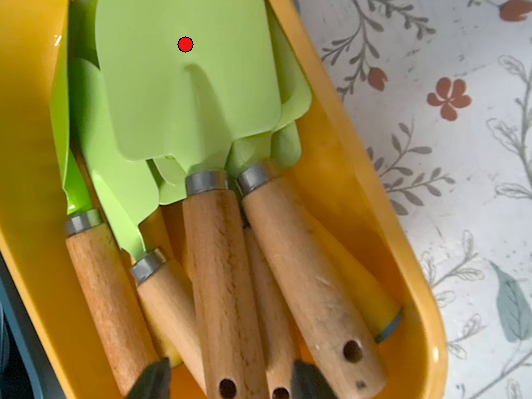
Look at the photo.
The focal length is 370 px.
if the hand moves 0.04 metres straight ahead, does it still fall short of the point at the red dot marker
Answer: yes
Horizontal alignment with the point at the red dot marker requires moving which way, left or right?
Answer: The point at the red dot marker? left.
